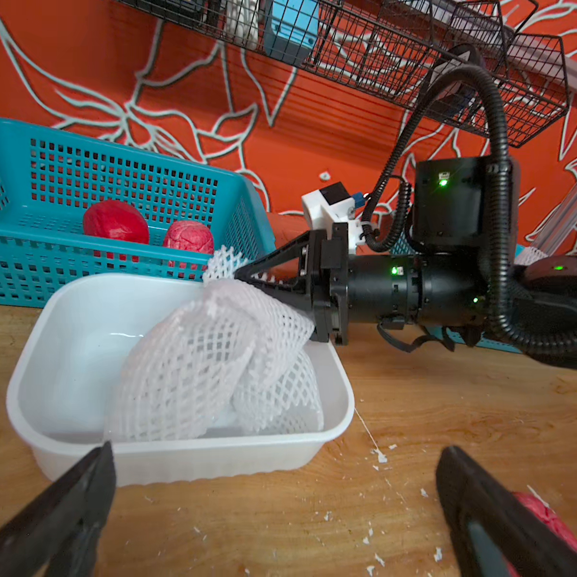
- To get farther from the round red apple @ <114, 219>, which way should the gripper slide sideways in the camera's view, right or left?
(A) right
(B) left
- A
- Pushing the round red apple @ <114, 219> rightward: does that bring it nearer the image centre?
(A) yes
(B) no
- A
